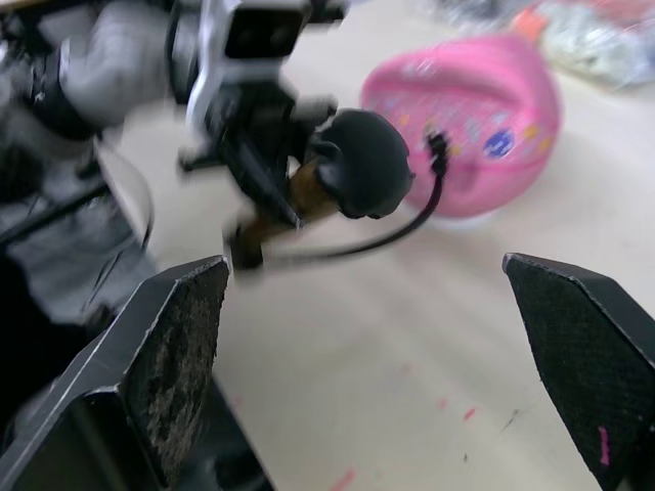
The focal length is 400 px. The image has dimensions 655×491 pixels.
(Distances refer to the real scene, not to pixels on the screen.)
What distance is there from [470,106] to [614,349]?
11.69 inches

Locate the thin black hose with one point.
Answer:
(400, 233)

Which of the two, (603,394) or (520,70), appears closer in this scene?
(603,394)

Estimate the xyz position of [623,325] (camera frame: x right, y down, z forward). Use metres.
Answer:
(0.048, 0.014, 0.063)

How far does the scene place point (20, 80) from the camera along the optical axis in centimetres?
27.8

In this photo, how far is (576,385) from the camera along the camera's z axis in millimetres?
74

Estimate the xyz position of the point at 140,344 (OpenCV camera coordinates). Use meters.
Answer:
(-0.029, 0.016, 0.060)

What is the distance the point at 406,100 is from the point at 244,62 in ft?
0.60

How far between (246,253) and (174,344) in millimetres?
165

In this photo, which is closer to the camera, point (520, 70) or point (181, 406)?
point (181, 406)

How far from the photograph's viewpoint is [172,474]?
0.221 ft

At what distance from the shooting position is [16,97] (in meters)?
0.28

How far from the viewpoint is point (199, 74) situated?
223 mm

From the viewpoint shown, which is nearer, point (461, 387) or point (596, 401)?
point (596, 401)

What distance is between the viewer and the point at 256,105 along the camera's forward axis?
21.6 cm

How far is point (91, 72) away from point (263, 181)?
0.17 metres

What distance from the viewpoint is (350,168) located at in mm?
153

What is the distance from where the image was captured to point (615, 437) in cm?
6.4
